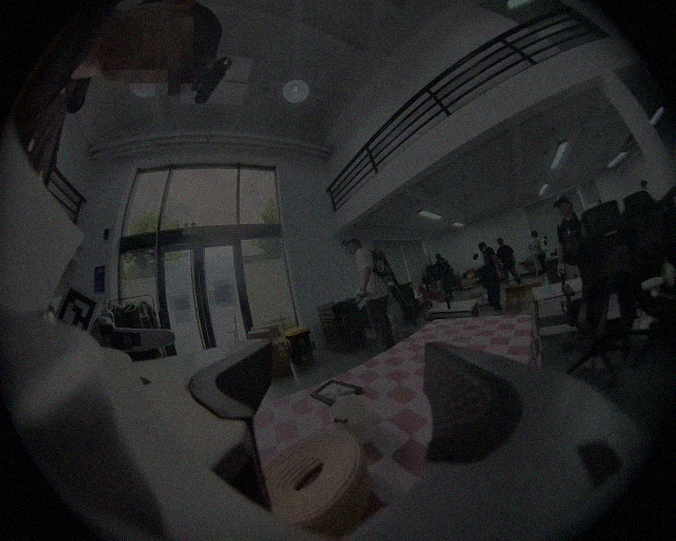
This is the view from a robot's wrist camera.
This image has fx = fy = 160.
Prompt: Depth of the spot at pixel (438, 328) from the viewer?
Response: 0.80 m.

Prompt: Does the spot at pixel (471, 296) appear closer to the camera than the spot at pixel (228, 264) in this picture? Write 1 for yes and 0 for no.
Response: 0

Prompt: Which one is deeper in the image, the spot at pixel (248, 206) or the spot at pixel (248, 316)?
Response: The spot at pixel (248, 206).

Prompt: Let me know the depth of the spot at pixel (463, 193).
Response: 3.15 m.

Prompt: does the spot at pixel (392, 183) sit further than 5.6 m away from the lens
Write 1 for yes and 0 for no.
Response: 0

